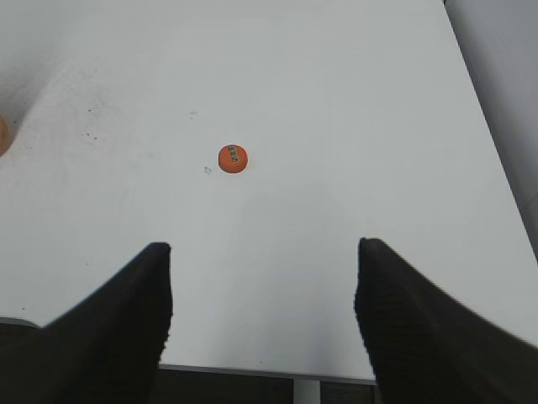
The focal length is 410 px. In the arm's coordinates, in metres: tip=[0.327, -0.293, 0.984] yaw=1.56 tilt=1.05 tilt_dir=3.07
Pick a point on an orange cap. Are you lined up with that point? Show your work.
Orange cap: pixel (232, 156)
Where the gripper would land if lowered vertically: (227, 399)
Offset right in the image ~ -0.005 m
Offset up in the image ~ 0.215 m
Image right, in the arm's axes = (cos(yaw), sin(yaw)) = (cos(1.56), sin(1.56)) = (0.011, 1.000)
Image up, in the arm's axes = (-sin(yaw), cos(yaw)) = (-1.000, 0.011)
Move = offset right * image right + offset up * image up = -0.005 * (0.011, 1.000) + 0.215 * (-1.000, 0.011) = (-0.215, -0.003) m
Goal = tip + move = (0.327, -0.293) + (-0.215, -0.003) = (0.112, -0.296) m
Distance to move = sqrt((-0.215)**2 + (-0.003)**2) = 0.215 m
Lined up (within 0.02 m)? 0.215 >= 0.02, so no
